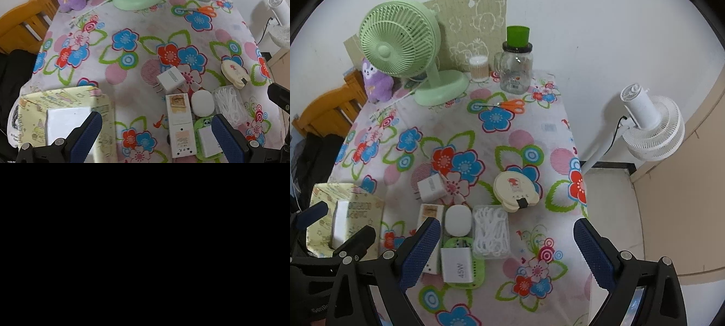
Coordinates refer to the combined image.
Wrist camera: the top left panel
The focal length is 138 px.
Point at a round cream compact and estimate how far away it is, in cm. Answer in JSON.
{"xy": [235, 74], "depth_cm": 27.2}
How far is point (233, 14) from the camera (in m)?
0.390
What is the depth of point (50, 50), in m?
0.347
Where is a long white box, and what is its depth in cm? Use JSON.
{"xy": [180, 121], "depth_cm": 23.8}
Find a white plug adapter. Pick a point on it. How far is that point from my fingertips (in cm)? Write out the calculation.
Where the fingertips would meet: pixel (155, 110), depth ≈ 13.1 cm
White plug adapter: pixel (170, 81), depth ≈ 27.1 cm
Forward = object depth - fingertip depth = 27.1 - 13.1 = 14.0 cm
Right of the fingertips ≈ 2.8 cm
Down from the fingertips ≈ -2.1 cm
Distance = √(forward² + right² + down²) = √(14.0² + 2.8² + (-2.1)²) = 14.4 cm
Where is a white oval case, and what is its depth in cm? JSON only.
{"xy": [202, 103], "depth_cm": 25.9}
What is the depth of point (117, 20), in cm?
38.0
